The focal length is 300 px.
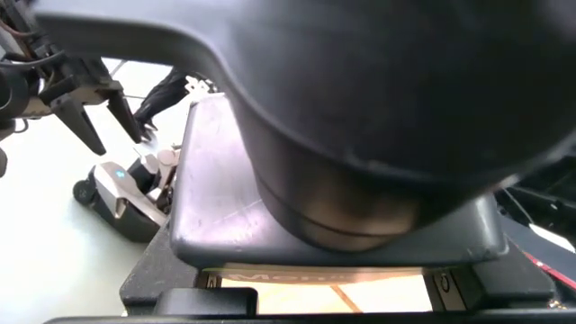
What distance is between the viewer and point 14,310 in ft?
3.051

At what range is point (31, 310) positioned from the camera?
963 mm

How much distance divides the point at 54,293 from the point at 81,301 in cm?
9.6

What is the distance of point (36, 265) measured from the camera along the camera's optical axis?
106.3cm

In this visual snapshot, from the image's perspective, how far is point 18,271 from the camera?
100.6cm

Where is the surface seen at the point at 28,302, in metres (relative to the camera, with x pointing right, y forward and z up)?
(-0.863, 0.971, -0.472)

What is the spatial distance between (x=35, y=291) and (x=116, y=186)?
0.447 metres

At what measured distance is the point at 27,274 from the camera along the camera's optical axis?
1.024 meters

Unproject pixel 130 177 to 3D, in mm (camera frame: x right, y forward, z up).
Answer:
(-719, 1341, -73)

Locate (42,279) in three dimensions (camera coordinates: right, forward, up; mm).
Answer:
(-880, 1047, -426)

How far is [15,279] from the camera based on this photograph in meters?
0.985

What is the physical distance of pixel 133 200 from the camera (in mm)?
1302

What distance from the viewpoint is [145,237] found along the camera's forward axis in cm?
141.7

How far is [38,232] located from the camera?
114.7cm
